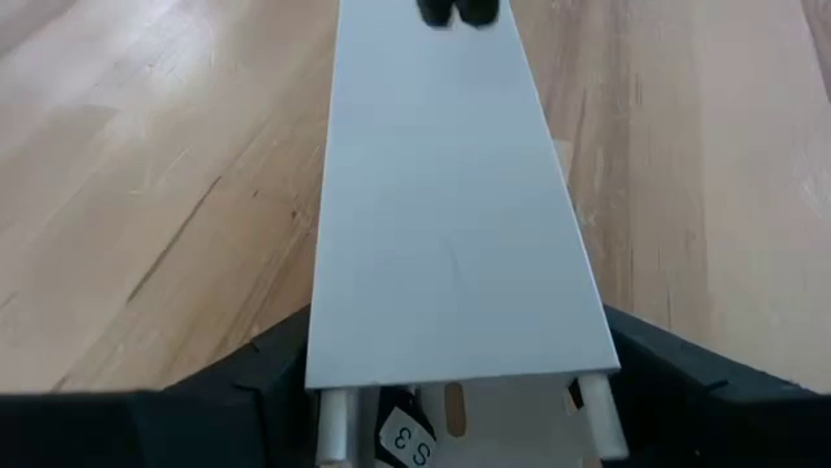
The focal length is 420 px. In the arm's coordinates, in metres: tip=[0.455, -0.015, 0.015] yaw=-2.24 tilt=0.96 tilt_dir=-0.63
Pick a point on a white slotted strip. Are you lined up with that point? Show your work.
White slotted strip: pixel (453, 222)
Where the gripper would land if lowered straight down: (457, 311)
Error right in the image: about -0.002 m
Error up in the image: about 0.005 m
Image right, in the arm's axes = (cos(yaw), sin(yaw)) = (cos(-2.24), sin(-2.24)) = (-0.620, -0.784)
Image up, in the arm's axes = (-sin(yaw), cos(yaw)) = (0.784, -0.620)
Move = error right * image right + error up * image up = -0.002 * (-0.620, -0.784) + 0.005 * (0.784, -0.620) = (0.005, -0.002) m
Goal = tip + move = (0.455, -0.015) + (0.005, -0.002) = (0.460, -0.017) m
Distance to move = sqrt(0.005^2 + (-0.002)^2) = 0.005 m
Lined up (within 0.02 m)? 0.005 < 0.02, so yes
